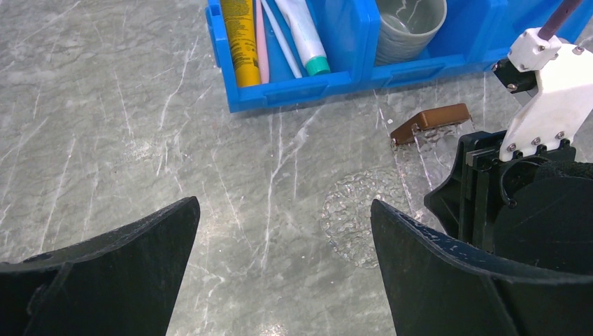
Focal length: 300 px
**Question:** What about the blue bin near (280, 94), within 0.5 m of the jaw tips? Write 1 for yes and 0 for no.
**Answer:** 1

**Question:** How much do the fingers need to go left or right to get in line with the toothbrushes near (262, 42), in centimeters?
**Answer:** 4.0 cm left

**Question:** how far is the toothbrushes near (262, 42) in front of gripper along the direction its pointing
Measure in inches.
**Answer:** 11.4 in

